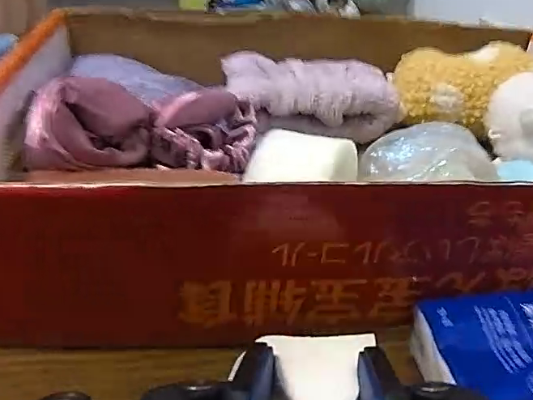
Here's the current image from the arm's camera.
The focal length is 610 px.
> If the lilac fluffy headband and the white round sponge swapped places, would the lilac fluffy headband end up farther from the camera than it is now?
No.
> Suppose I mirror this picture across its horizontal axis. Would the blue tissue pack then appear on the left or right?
Right.
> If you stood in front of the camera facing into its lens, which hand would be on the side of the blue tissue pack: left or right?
Left.
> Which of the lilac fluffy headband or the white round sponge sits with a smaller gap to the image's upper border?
The lilac fluffy headband.
